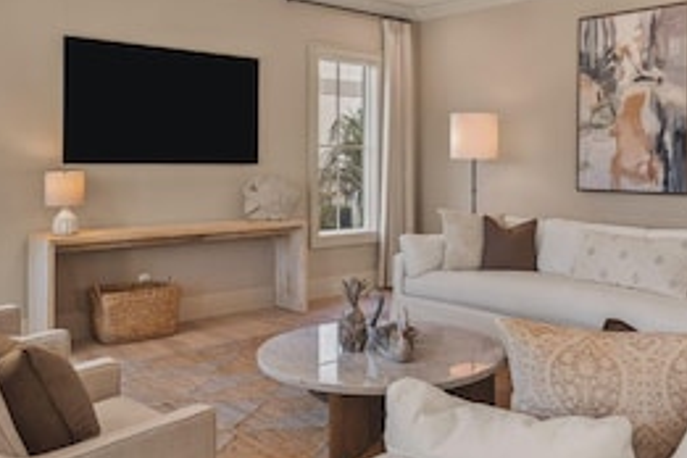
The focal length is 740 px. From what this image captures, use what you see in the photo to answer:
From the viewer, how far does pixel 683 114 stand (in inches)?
194

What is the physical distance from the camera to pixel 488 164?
645 centimetres

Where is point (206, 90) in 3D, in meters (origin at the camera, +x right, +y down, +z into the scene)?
(-1.02, -1.08, 5.73)

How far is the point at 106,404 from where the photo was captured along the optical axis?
260cm

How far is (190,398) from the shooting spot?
3981 mm

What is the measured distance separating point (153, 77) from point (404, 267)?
228 centimetres

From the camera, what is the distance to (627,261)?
14.2 feet

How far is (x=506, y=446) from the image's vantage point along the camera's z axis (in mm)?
1413

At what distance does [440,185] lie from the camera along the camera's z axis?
22.6 ft

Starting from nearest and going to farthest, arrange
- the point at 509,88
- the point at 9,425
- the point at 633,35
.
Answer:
the point at 9,425
the point at 633,35
the point at 509,88

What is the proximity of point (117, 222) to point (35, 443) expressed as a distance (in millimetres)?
3554

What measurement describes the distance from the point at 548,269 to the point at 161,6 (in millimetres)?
3358

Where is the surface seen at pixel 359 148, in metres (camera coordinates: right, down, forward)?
(0.17, -0.76, 6.77)

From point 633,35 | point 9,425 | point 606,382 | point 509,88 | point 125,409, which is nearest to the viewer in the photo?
point 606,382

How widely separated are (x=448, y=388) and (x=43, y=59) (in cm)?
355

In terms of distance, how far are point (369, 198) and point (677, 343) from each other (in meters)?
5.37

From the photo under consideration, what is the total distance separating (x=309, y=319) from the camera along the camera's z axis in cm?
566

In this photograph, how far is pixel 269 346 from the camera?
3.54 m

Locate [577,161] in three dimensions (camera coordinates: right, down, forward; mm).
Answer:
(1854, -537, 5647)

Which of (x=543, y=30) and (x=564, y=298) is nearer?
(x=564, y=298)

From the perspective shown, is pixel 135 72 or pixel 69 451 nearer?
pixel 69 451

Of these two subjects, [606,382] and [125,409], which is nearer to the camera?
[606,382]

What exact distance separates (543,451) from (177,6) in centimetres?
493
